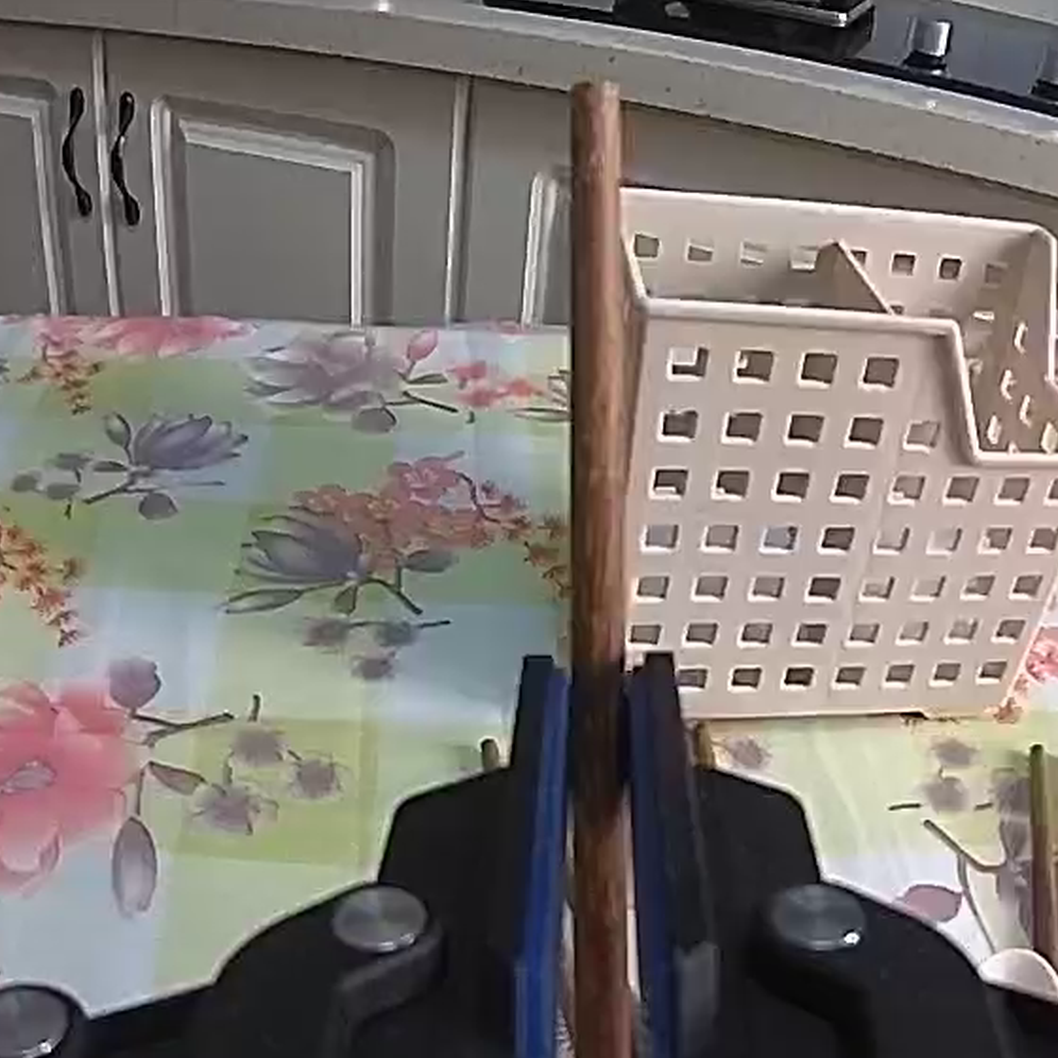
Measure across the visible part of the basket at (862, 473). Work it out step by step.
True size ≈ 16.1 cm
Opposite edges: (862, 207), (868, 712)
Size in pixels = √((868 - 862)² + (712 - 207)²) = 505 px
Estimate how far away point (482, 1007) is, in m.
0.068
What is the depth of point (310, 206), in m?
0.972
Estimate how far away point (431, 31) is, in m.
0.839
